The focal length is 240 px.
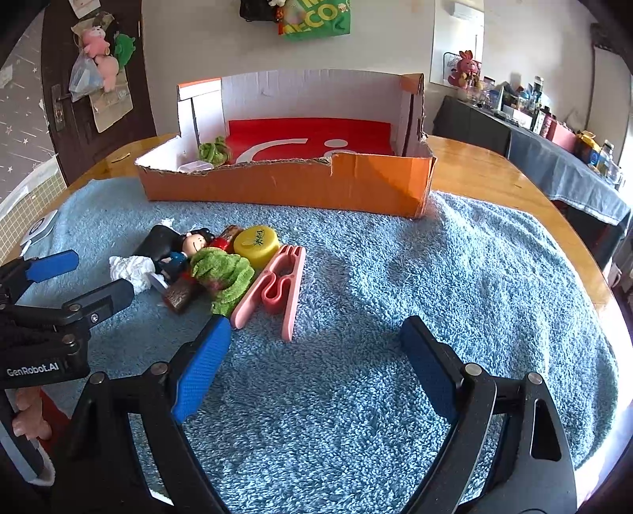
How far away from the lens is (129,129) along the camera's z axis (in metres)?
1.089

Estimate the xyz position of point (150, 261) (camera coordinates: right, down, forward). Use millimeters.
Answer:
(-106, 5, 133)

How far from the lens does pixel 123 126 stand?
1.030m

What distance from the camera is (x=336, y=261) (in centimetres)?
15.3

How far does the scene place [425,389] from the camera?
0.257ft

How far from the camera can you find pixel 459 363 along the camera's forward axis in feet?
0.227

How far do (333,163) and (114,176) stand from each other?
1.375 feet

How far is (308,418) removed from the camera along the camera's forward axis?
3.43 inches

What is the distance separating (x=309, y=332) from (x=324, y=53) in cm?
148.3

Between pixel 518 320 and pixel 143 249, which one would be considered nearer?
pixel 518 320

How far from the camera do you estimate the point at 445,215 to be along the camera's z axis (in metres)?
0.181

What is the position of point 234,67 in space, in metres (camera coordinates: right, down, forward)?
(-0.481, -1.117, 1.099)

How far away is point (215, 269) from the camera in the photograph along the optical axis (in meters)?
0.119

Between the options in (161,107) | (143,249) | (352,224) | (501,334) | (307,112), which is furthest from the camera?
(161,107)

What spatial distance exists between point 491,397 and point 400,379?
2.08 inches

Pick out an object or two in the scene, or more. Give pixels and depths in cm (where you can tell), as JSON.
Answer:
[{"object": "cluttered side table", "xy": [554, 158]}, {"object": "pink plastic clip", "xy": [277, 283], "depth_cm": 12.9}]

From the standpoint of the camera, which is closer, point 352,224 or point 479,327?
point 479,327

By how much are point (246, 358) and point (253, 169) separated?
12.4 cm
